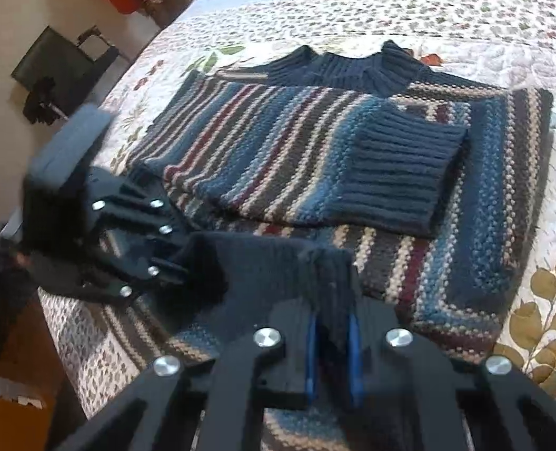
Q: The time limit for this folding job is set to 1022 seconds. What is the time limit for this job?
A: The time limit is 1022 seconds.
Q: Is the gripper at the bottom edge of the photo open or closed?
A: It looks closed.
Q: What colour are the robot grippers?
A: Black, with silver screws.
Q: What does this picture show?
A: Black robot grippers are handling a striped knitted sweater that lies partly folded on a floral-patterned cover.
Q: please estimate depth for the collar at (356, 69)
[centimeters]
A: 30.5 cm
